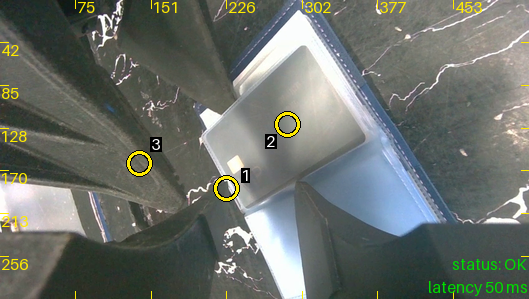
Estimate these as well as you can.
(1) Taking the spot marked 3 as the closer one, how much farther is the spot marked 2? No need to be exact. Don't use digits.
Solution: five centimetres
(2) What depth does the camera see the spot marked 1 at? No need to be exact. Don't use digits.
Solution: fourteen centimetres
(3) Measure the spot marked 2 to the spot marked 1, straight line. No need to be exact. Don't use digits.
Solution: five centimetres
